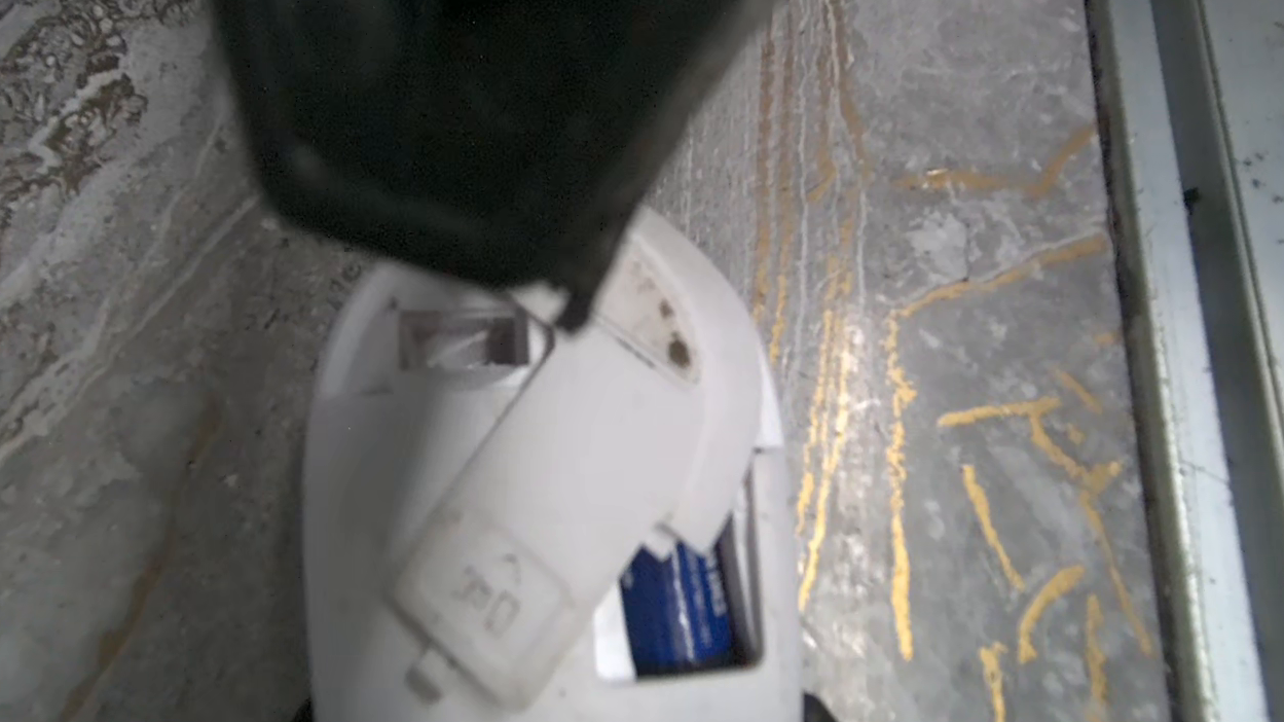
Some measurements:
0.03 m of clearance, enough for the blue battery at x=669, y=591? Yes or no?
Yes.
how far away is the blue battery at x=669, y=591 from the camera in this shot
Around 7.6 cm.
